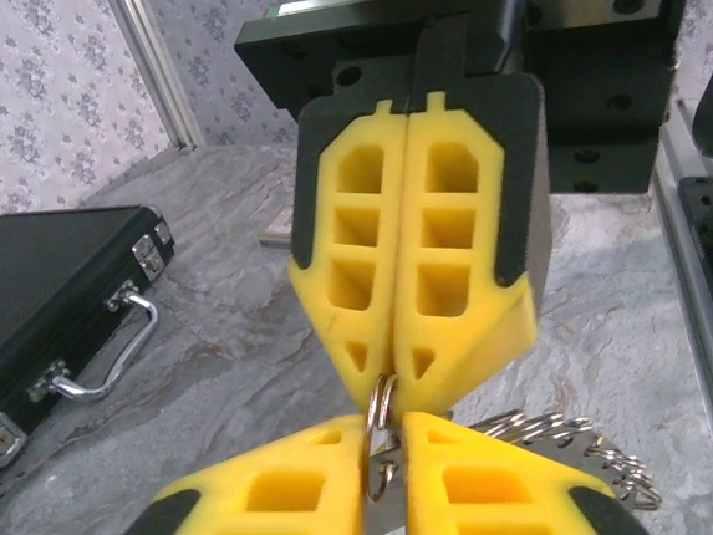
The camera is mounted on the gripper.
Taking depth into account, what's the distance between the surface at (135, 111) and the surface at (525, 232)? Tell me briefly.
Answer:
Around 33.3 inches, point to point.
quick q: the surface at (704, 460) under 5 inches from the cam?
Answer:
Nope
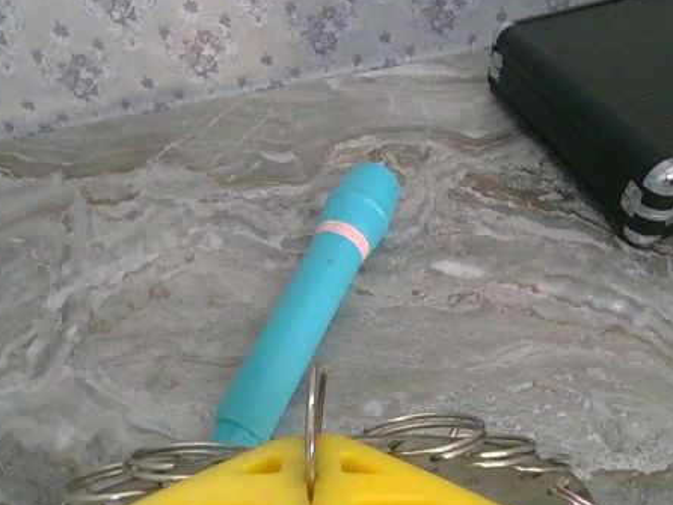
Taking depth into account, what's the distance between the surface at (652, 143) and the surface at (364, 85)? Tell me briefly.
Answer:
Around 10.3 inches, point to point.
quick q: the surface at (557, 376) under 30 inches from the cam?
Answer:
Yep
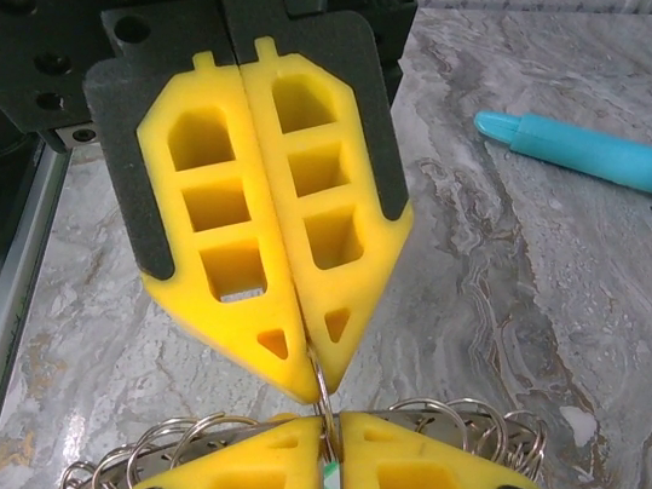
Taking depth into account, what's the distance between the surface at (184, 178) and the surface at (177, 329)? Tell me briefly.
Answer:
Around 7.9 inches, point to point.
quick q: the surface at (88, 38) under 2.4 inches from the cam?
Answer:
Nope
